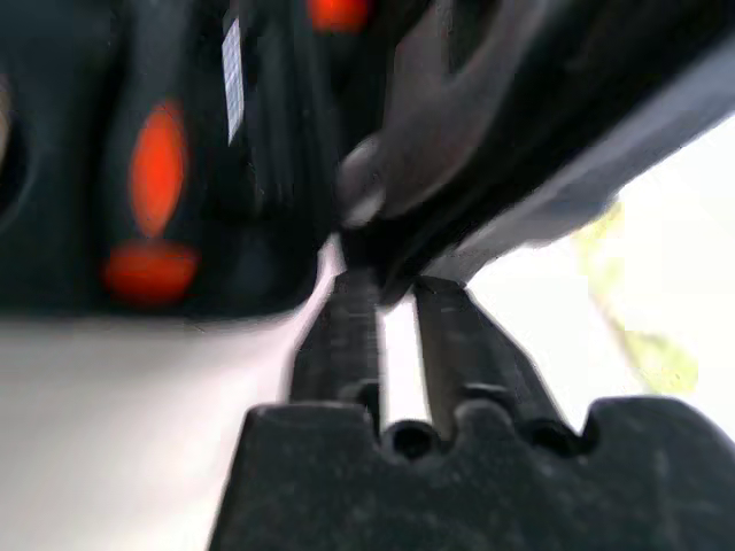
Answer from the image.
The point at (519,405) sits 7cm from the camera.
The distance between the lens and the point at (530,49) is 7cm.
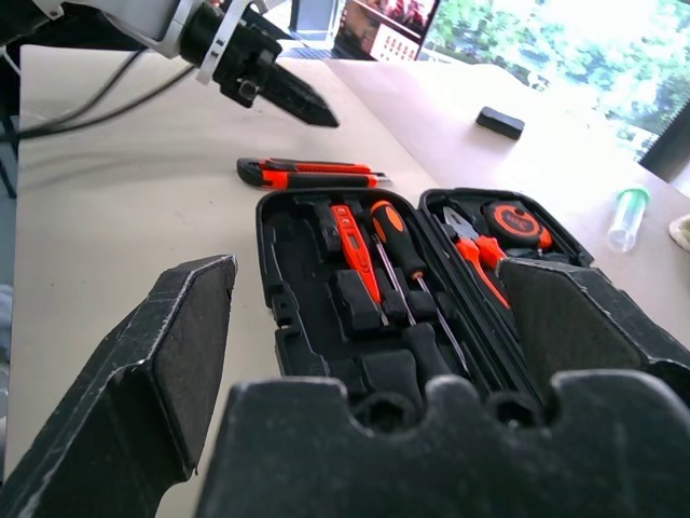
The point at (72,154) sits 37cm from the camera.
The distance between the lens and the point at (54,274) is 28cm.
